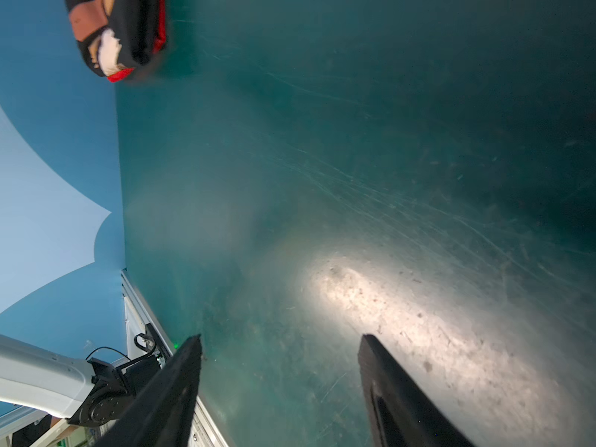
- Need the left-right offset of the black shirt at pixel (136, 35) wrt the fingertips.
- My estimate is 171 millimetres left.
- How far forward is the black shirt at pixel (136, 35), measured from the fingertips along where the gripper points?
- The black shirt at pixel (136, 35) is 314 millimetres ahead.
- To point my fingers straight at the black shirt at pixel (136, 35), up or down in my image?
- Needs to go up.
